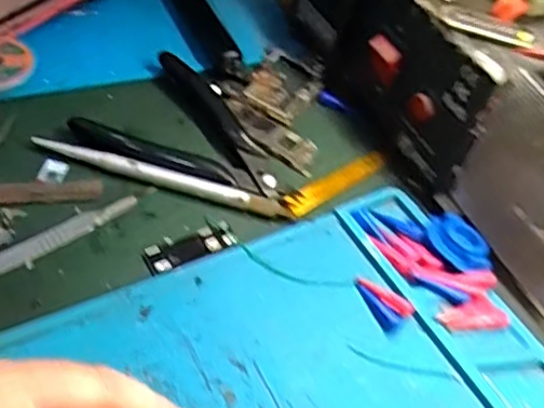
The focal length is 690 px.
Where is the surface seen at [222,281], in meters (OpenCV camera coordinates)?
(-0.022, 0.034, 0.304)

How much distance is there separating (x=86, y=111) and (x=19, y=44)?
5.0 cm

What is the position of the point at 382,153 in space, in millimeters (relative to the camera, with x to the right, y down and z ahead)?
(58, -26, 365)

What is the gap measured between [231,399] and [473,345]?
4.23 inches

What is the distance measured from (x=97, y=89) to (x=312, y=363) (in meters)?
0.19

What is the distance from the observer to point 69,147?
338 millimetres

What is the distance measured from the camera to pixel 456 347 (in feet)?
0.97

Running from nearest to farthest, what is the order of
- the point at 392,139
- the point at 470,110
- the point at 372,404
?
the point at 372,404 → the point at 470,110 → the point at 392,139

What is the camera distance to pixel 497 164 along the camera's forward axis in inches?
12.44

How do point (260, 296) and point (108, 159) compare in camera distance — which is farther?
point (108, 159)

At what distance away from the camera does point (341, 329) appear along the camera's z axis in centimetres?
29.8

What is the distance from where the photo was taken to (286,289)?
307 mm

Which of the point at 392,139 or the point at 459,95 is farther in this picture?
the point at 392,139

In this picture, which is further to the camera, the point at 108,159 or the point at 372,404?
the point at 108,159

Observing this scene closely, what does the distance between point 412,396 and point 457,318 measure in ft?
0.14

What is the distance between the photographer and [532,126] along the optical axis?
291 millimetres

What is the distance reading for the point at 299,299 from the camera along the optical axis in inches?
12.00

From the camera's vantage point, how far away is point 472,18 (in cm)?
31.3

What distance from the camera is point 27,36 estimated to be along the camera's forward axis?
35.9cm

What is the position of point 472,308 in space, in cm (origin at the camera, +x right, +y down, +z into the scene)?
(8.8, 4.6, 30.6)

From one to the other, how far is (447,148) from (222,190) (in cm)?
11.0

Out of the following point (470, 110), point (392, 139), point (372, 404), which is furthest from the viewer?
point (392, 139)

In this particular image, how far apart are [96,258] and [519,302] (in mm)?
194
